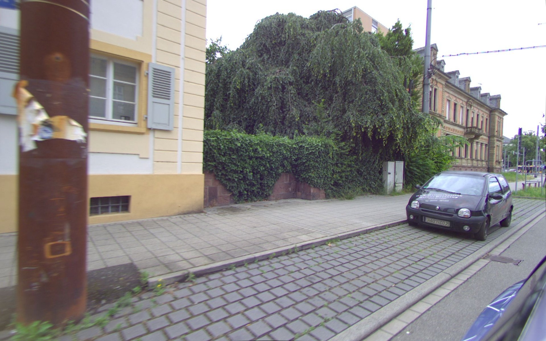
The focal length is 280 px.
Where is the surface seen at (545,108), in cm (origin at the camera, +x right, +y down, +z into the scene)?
(2033, -415, 2083)

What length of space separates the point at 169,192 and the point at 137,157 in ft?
3.24

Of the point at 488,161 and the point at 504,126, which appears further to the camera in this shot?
the point at 504,126

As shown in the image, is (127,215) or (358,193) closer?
(127,215)

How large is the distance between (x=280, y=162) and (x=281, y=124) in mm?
2201

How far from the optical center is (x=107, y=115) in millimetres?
5685

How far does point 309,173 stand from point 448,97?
108ft

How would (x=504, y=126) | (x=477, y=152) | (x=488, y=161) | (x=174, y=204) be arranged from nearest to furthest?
1. (x=174, y=204)
2. (x=477, y=152)
3. (x=488, y=161)
4. (x=504, y=126)

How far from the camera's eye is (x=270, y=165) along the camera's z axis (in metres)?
8.92

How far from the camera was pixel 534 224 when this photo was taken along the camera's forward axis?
780cm

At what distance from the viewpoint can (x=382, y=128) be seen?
1004 centimetres

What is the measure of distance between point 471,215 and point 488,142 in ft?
172

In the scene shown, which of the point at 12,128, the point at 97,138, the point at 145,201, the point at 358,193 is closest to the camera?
the point at 12,128

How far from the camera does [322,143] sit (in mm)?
9423

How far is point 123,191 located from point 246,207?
3195mm

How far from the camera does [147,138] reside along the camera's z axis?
6039mm

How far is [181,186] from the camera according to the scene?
256 inches

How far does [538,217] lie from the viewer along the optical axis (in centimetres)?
908

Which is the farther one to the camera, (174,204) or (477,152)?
(477,152)

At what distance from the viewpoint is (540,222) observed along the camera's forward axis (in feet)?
27.0

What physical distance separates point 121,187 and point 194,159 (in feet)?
5.57

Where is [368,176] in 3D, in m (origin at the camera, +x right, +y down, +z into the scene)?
(4.09, 0.35, 11.61)

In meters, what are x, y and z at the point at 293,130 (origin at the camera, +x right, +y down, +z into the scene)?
(0.86, -1.30, 10.25)
